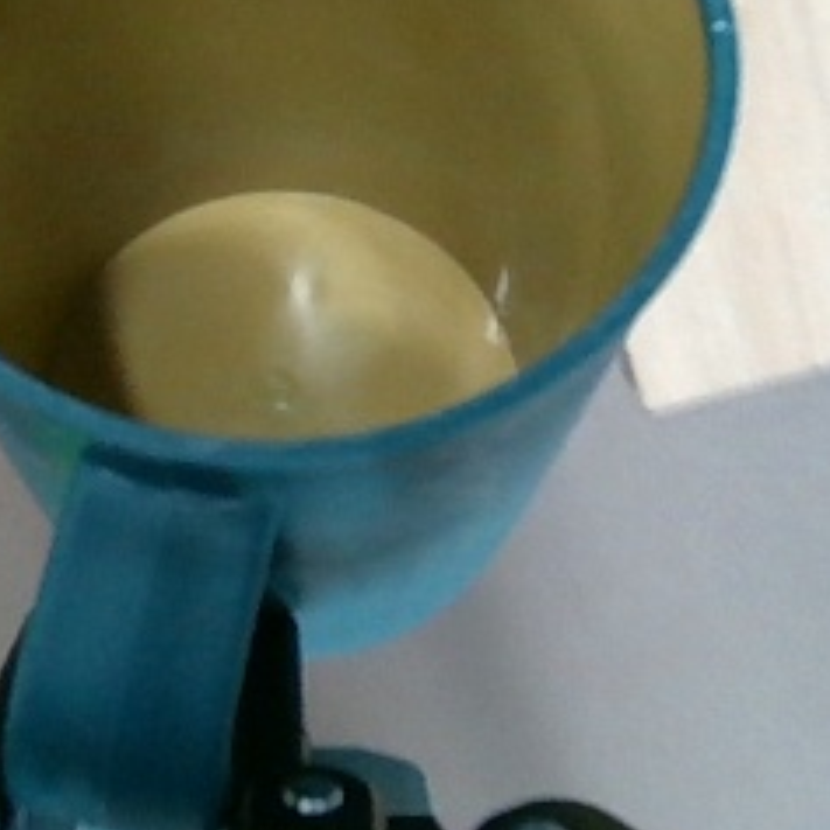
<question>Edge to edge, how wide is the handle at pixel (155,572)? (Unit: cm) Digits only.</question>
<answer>1.8</answer>
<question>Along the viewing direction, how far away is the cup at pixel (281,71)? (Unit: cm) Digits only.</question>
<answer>18.3</answer>
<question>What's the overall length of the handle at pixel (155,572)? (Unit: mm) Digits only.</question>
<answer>28</answer>
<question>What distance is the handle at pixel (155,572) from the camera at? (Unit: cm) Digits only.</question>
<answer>11.2</answer>
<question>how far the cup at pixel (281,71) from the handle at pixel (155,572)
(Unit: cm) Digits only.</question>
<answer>8.7</answer>
